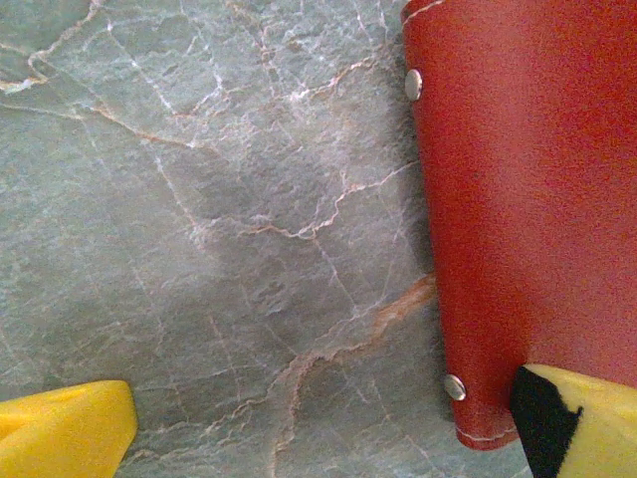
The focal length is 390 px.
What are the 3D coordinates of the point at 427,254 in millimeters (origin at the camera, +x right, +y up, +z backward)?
(29, -4, -100)

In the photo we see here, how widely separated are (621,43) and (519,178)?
1.47 inches

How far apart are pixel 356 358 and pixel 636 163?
8.0 centimetres

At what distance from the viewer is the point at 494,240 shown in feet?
0.279

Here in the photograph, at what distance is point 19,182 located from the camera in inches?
3.39

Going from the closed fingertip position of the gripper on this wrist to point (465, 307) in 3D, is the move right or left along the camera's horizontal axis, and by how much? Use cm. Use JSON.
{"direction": "right", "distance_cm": 3.3}

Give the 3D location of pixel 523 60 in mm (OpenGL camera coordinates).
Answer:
(43, 37, -79)

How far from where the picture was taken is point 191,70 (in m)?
0.088

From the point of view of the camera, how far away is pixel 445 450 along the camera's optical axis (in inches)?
4.17

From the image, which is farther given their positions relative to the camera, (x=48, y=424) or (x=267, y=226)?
(x=267, y=226)

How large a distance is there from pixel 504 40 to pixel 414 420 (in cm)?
9.3

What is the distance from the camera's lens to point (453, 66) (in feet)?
0.257

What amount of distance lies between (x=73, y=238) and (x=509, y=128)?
0.324 feet

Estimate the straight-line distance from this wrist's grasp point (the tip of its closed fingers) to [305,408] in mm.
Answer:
11

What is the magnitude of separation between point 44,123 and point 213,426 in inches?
3.18

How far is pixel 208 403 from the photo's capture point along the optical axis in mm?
96

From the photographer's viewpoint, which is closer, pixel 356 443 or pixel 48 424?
pixel 48 424

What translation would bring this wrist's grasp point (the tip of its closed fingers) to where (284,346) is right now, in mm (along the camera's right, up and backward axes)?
(-9, 8, -4)

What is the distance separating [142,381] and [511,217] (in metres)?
0.093

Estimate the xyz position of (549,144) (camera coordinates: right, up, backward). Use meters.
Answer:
(0.051, 0.020, -0.084)

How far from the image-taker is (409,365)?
0.102 metres

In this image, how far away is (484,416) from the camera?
9.3 cm

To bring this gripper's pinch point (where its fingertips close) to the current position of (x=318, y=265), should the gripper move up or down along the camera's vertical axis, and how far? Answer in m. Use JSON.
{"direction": "up", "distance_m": 0.028}

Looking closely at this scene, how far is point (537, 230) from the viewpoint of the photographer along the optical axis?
0.086 meters
